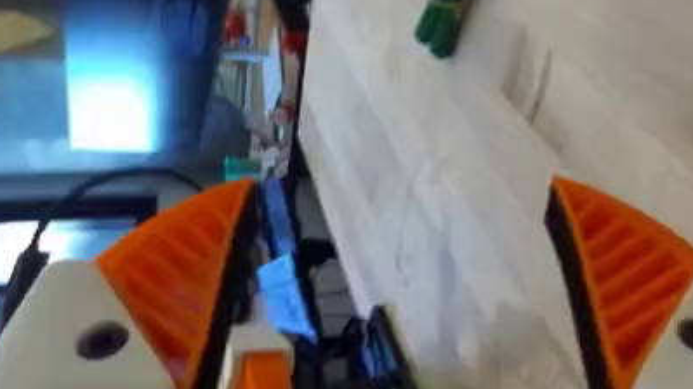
[request] Compute the depth of the spot at (622,183) in camera coordinates.
[reply] The distance from the camera to the spot at (622,183) is 29.3 centimeters.
[request] Relative to the camera, is the spot at (464,271) nearer than the spot at (283,358)?
[reply] No.
[request] Can you estimate how far the spot at (692,115) is from the spot at (33,32)?
[reply] The straight-line distance between the spot at (33,32) and the spot at (692,115) is 320.1 centimeters.
